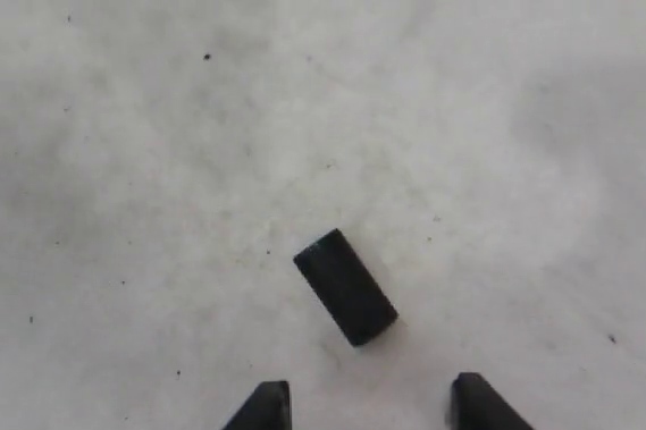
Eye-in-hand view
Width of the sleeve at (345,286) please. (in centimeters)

Roughly 1.8 centimeters.

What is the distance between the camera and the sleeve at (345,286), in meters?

Roughly 0.176 meters.

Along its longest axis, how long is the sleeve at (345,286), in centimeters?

Roughly 3.7 centimeters.

